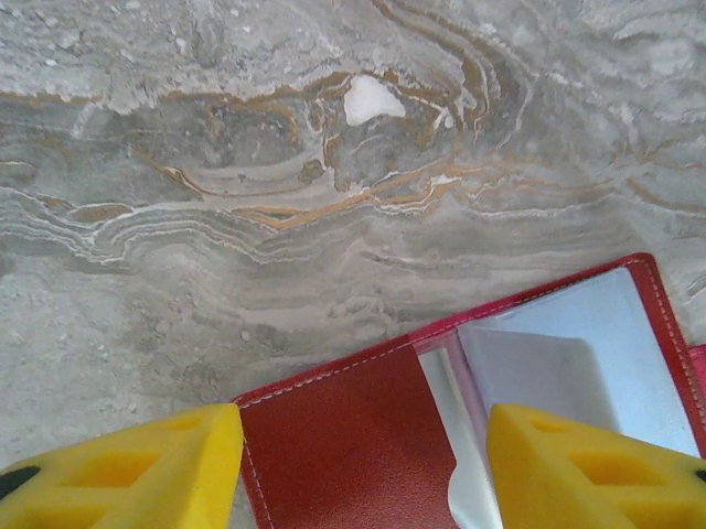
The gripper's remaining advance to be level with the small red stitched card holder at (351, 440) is 26 millimetres.
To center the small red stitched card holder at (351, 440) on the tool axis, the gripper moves 4 millimetres left and 33 millimetres down.
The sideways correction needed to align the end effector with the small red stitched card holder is 4 millimetres left.
